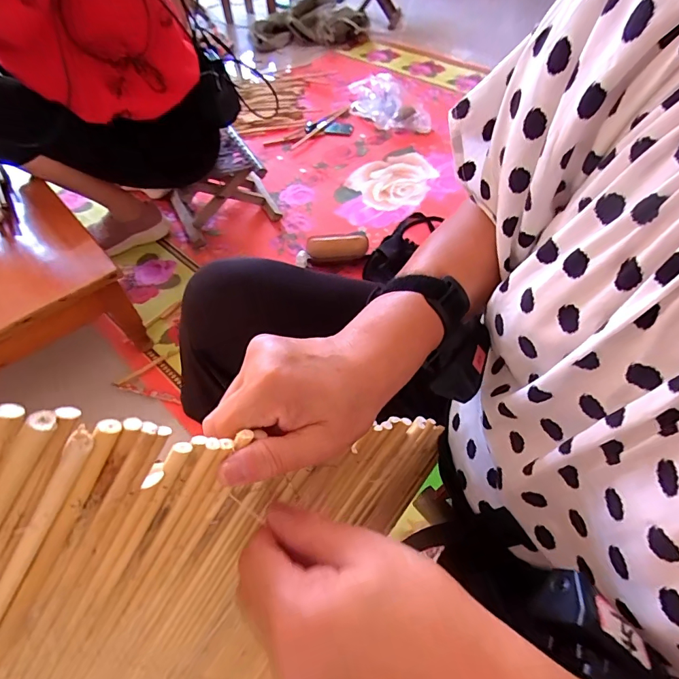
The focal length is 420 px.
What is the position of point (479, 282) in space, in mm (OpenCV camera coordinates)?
(112, -46, 333)

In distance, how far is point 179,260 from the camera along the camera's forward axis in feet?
3.44

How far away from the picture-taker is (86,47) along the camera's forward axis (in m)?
0.75

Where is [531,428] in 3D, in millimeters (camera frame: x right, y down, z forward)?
(134, 62, 291)

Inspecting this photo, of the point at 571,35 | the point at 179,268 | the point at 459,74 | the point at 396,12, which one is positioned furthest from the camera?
the point at 396,12

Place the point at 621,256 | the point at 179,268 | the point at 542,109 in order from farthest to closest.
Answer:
the point at 179,268 > the point at 542,109 > the point at 621,256

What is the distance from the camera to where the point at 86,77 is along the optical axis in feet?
2.39

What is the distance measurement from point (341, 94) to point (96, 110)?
40.00 inches

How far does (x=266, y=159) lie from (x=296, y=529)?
1.29m

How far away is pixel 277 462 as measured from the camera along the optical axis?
0.21 metres

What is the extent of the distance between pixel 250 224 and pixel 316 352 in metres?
0.97

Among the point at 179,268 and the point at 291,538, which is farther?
the point at 179,268

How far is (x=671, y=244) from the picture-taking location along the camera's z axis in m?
0.18

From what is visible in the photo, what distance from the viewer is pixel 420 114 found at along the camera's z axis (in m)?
1.43

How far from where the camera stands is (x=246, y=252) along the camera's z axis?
109.4cm

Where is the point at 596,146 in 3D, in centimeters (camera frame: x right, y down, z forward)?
(14.0, -10.5, 22.7)

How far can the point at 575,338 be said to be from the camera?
0.766ft

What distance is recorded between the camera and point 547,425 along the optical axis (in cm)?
27.7

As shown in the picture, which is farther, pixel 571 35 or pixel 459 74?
pixel 459 74

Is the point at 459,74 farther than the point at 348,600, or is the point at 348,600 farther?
the point at 459,74

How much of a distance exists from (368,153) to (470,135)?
111.0 cm

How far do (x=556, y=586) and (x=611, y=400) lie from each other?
10.6cm

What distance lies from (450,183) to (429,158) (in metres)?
0.15
